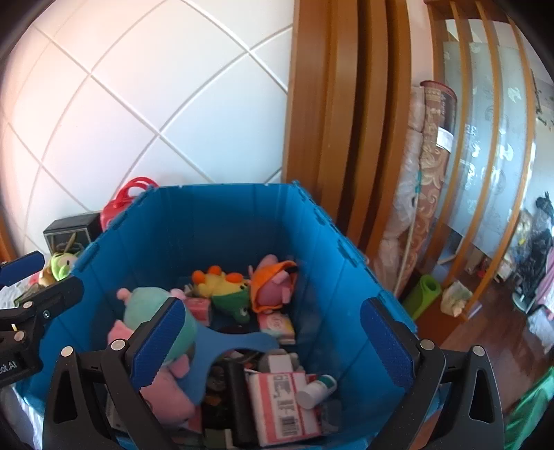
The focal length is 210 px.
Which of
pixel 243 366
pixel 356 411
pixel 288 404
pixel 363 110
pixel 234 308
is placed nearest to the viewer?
pixel 356 411

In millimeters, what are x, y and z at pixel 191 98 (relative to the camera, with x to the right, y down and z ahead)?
(-269, -452, 560)

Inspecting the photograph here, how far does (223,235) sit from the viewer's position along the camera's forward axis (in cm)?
58.9

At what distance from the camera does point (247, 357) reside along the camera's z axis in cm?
36.8

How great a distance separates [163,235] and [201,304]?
8.35 inches

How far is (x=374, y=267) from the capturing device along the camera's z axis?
97.4 cm

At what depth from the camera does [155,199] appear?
0.478 meters

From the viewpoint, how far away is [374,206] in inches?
31.83

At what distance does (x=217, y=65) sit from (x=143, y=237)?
586mm

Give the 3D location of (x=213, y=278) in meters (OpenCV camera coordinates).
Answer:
(-0.153, 0.107, 0.525)

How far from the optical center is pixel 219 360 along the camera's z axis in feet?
1.044

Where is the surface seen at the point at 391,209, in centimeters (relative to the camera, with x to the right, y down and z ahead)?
(51.3, -11.7, 82.3)

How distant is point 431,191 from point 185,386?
3.641ft

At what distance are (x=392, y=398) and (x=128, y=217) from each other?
19.51 inches

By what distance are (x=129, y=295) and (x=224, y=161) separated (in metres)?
0.575

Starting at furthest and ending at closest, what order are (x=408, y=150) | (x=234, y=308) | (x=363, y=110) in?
(x=408, y=150), (x=363, y=110), (x=234, y=308)

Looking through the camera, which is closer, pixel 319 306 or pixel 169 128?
pixel 319 306

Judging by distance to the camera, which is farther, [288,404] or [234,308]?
[234,308]

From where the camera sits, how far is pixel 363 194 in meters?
0.740

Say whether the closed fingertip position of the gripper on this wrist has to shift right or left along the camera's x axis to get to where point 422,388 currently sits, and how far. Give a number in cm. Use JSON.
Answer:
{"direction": "right", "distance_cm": 4.6}

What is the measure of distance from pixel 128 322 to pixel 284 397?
0.231 meters

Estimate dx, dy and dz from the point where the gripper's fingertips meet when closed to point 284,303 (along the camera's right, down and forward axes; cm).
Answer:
(2.5, 11.2, 33.1)

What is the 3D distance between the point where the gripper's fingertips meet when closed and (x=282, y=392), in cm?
21.7

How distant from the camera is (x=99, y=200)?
616mm

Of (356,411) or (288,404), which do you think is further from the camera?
(288,404)

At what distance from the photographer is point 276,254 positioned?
2.076 ft

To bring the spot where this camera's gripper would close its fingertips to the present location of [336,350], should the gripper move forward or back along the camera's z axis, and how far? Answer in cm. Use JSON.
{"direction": "forward", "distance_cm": 14.4}
